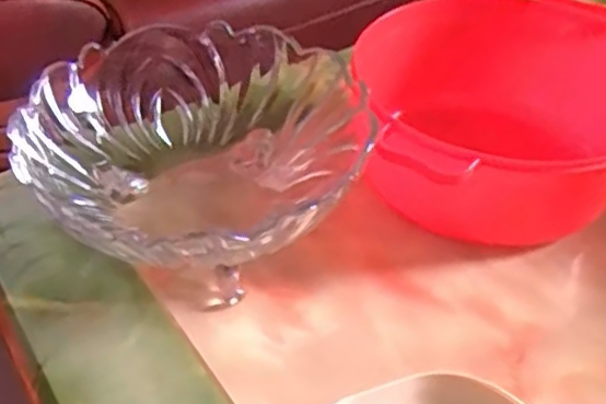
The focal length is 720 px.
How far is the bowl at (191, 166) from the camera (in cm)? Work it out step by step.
Edges: (81, 242), (287, 36)
True size ~ 21.4 cm
Size in pixels = sqrt((287 - 81)**2 + (242 - 36)**2) = 291 px
Depth = focal length * true size / size in pixels = 720 * 21.4 / 291 = 52.9 cm
